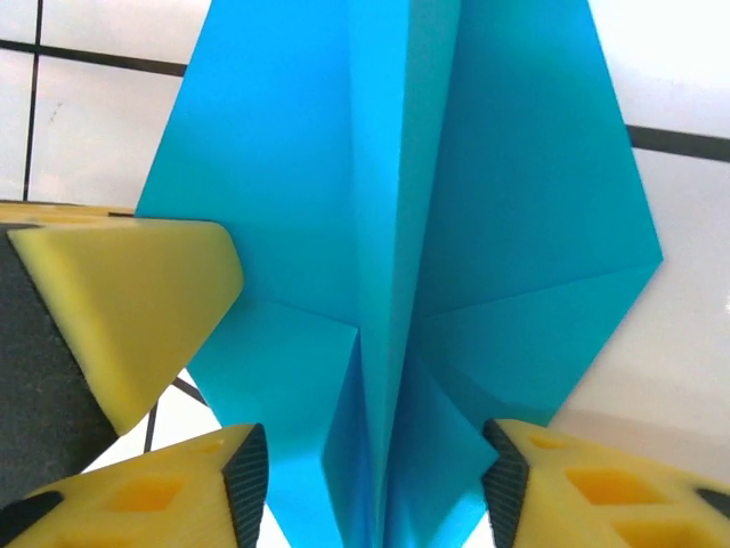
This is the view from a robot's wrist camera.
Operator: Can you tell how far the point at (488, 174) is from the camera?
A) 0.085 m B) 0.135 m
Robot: A
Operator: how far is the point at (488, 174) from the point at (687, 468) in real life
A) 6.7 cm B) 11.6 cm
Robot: A
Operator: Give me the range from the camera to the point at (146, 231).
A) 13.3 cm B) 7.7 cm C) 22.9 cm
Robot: B
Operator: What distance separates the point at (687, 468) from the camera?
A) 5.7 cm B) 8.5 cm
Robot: B
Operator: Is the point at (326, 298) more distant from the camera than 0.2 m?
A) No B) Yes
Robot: A
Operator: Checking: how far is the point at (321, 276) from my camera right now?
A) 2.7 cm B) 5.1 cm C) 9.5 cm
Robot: C
